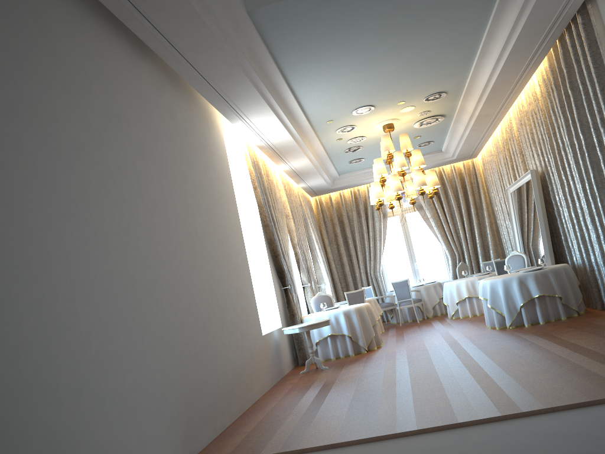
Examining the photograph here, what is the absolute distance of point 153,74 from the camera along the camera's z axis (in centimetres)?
598

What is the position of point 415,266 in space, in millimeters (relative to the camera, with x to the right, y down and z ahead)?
(3358, 1172, 15631)

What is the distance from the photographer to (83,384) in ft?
11.4

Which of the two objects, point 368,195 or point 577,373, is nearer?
point 577,373

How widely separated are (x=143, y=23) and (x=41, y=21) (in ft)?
3.92

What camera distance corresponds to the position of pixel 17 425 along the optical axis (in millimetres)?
2830

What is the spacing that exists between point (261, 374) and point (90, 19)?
4978mm

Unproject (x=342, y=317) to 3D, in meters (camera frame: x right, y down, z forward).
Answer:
(0.73, 1.63, 9.44)

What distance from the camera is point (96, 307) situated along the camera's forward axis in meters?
3.81

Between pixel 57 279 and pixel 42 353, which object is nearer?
pixel 42 353

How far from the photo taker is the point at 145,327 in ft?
14.6

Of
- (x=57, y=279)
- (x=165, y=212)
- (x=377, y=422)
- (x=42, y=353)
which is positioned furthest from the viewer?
(x=165, y=212)

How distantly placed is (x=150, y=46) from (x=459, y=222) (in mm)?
11492

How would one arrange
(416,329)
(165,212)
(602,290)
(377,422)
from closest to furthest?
(377,422) < (165,212) < (602,290) < (416,329)

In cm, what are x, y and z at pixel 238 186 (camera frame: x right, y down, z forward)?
(-117, -75, 968)

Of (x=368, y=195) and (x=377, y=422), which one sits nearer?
(x=377, y=422)

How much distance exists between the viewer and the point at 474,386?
520 cm

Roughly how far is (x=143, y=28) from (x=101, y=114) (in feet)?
3.62

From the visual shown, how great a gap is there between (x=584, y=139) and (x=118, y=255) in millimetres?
6675

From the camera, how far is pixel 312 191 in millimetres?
14954

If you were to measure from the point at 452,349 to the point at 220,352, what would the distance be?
3.63m

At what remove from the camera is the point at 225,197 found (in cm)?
768

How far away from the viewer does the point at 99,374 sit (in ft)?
12.0
